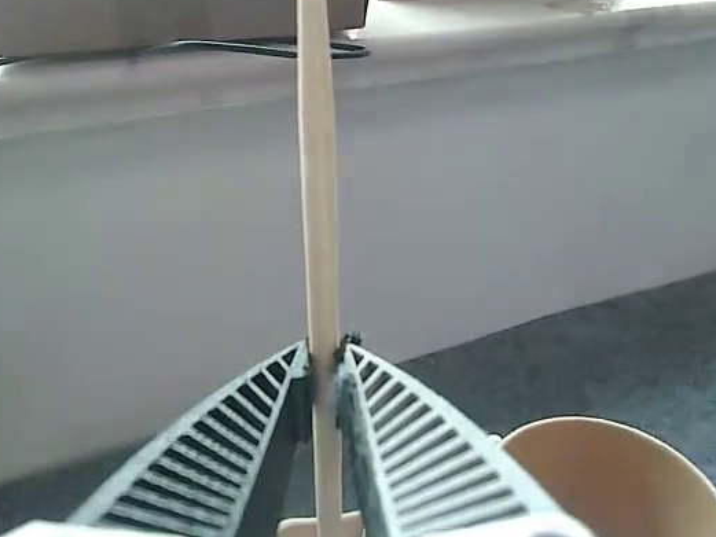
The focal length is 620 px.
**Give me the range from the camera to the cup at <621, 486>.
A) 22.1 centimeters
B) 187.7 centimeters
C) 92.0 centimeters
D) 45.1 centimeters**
A

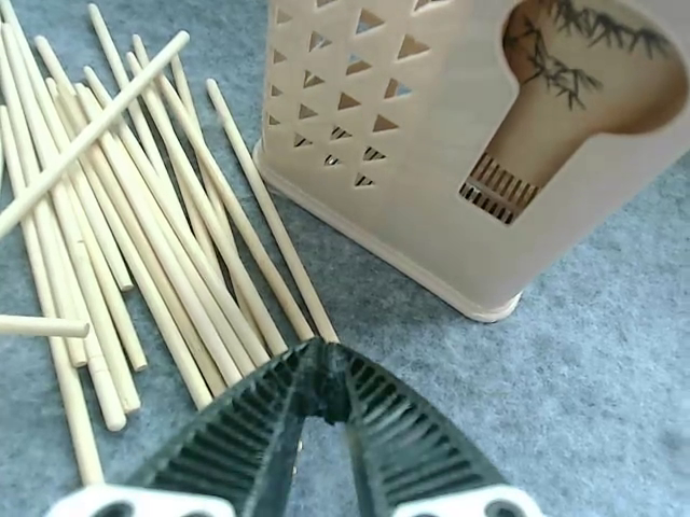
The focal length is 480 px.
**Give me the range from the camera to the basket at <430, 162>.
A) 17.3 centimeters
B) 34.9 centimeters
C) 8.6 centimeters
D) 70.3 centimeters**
A

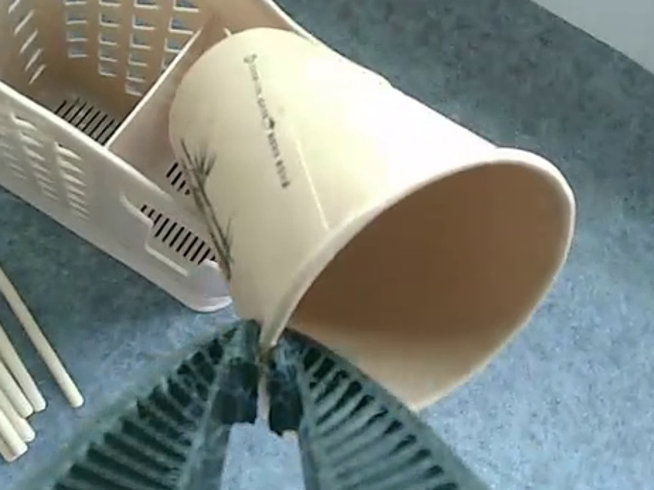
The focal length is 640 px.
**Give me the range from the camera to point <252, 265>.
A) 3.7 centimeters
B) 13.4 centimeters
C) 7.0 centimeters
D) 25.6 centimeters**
B

